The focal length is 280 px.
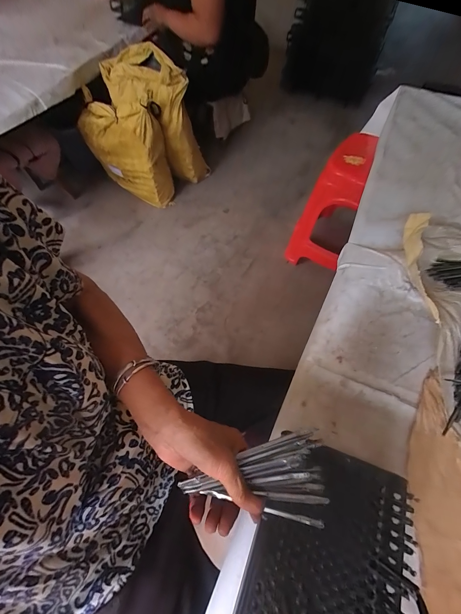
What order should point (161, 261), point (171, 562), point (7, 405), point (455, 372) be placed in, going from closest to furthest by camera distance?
point (7, 405), point (171, 562), point (455, 372), point (161, 261)

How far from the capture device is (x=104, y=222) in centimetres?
150.4

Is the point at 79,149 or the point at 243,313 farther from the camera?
the point at 79,149

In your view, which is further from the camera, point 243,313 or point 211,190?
point 211,190

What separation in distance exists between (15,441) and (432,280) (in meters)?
0.679

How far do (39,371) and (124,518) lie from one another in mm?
289

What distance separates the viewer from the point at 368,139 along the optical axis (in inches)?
38.75

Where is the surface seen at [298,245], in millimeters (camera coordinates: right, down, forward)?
(316, -287, 1289)

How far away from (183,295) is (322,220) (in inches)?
33.96

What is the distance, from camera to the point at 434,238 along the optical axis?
59.1 centimetres

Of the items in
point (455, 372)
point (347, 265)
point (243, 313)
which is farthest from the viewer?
point (243, 313)

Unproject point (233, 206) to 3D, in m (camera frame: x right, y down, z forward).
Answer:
(0.018, -0.569, 1.568)

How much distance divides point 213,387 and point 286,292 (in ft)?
3.180

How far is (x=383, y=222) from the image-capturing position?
647mm

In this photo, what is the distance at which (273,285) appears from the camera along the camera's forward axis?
1.451m

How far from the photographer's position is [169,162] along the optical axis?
147.0 cm

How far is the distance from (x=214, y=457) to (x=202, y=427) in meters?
0.031

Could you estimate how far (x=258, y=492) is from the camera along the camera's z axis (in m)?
0.302

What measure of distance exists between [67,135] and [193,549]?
1.800 metres

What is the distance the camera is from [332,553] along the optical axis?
29.0cm

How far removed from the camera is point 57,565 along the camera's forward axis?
0.308 meters

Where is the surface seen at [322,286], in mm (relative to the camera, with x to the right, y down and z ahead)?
(430, -97, 1293)
